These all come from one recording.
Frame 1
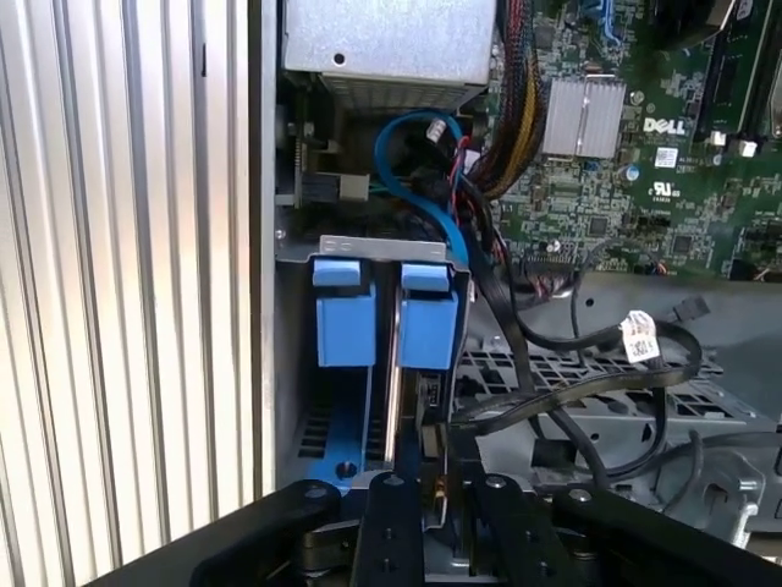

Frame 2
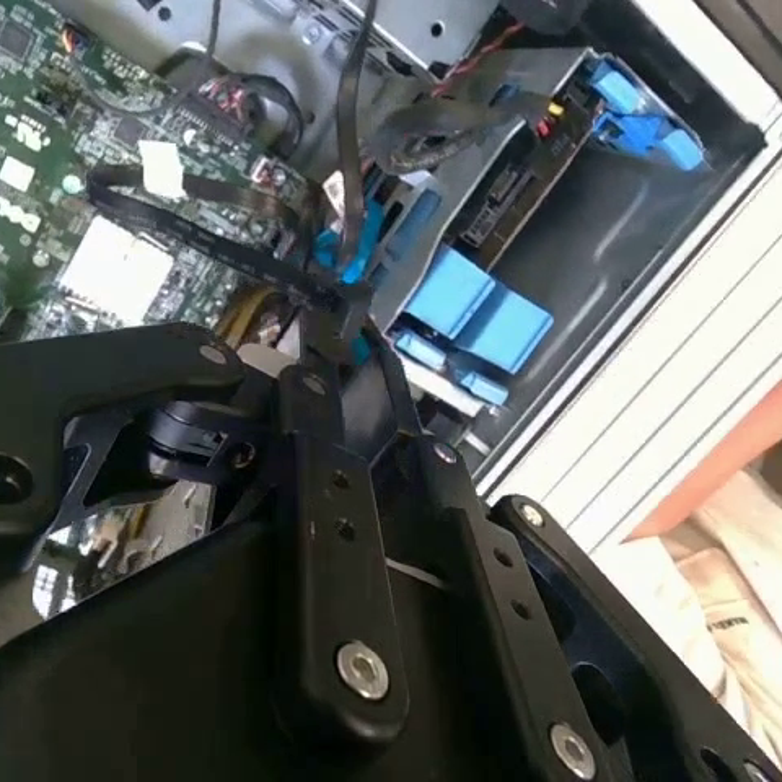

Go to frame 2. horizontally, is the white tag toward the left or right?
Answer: Left
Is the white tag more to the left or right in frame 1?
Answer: Right
